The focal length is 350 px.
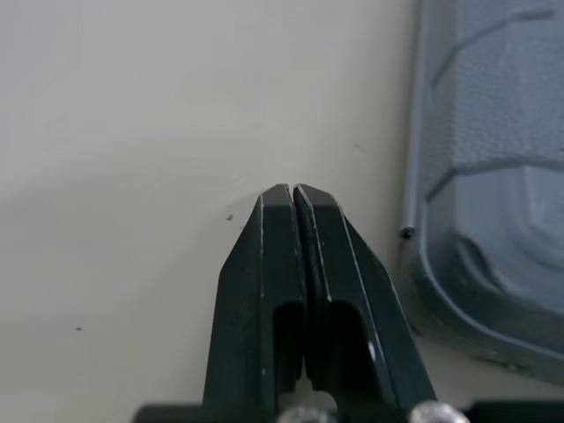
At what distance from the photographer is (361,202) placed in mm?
97

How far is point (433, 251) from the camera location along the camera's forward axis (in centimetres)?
6.8

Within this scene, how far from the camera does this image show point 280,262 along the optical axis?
0.06m

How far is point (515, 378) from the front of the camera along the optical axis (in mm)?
75

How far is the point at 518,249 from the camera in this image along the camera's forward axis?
0.197 feet

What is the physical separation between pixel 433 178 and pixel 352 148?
0.04 meters

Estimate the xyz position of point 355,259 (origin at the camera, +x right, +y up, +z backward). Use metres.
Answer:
(0.013, -0.009, -0.064)

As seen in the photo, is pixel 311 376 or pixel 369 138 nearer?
pixel 311 376

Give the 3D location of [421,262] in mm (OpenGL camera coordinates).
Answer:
(28, -10, -70)

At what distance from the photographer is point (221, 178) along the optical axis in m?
0.11

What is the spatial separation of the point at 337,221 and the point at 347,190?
0.108 ft

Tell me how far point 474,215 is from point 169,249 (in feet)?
0.26

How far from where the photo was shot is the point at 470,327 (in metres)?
0.07

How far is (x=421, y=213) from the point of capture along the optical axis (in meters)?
0.07

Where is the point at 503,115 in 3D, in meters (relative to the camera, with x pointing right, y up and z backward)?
(0.048, 0.021, -0.074)

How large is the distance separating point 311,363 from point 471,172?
0.05 m

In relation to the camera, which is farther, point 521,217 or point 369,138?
point 369,138

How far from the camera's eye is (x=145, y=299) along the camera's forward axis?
0.304 feet

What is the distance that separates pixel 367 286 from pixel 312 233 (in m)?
0.01

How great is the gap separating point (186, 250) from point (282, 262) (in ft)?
0.15
